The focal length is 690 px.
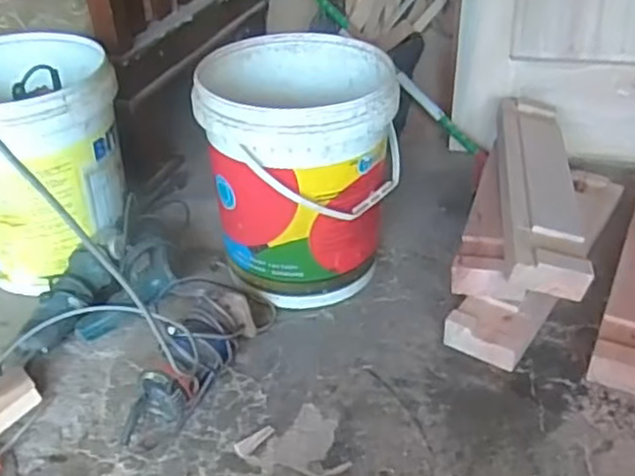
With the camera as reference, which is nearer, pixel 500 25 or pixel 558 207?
pixel 558 207

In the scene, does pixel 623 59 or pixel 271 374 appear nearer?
pixel 271 374

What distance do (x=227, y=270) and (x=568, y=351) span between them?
58.5cm

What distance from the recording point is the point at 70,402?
3.307 ft

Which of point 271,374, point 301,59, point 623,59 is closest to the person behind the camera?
point 271,374

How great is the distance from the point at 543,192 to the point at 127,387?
2.374ft

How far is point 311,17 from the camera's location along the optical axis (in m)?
1.567

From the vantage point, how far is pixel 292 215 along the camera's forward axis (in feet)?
3.365

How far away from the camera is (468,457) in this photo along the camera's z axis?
0.901m

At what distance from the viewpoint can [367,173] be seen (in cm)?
105.5

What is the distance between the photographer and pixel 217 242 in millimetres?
1240

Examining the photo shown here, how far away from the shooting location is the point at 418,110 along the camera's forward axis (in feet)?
5.219

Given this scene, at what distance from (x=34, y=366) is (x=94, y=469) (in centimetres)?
22.5

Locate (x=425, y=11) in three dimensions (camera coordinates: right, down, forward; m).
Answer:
(0.254, -0.535, 1.625)

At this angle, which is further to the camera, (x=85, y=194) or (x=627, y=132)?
(x=627, y=132)

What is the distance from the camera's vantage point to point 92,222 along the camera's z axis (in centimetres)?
116.1

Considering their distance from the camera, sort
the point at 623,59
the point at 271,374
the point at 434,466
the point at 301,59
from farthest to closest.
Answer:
the point at 623,59, the point at 301,59, the point at 271,374, the point at 434,466

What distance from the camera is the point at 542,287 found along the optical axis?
3.268 ft

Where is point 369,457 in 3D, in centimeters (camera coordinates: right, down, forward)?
(6.8, 28.9, 90.7)

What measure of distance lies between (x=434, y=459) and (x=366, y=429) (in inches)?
3.90

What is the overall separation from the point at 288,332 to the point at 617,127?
0.851 meters

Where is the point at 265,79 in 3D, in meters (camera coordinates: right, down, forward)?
(-0.088, -0.267, 1.157)

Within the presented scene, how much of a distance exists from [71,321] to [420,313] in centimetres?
56.2
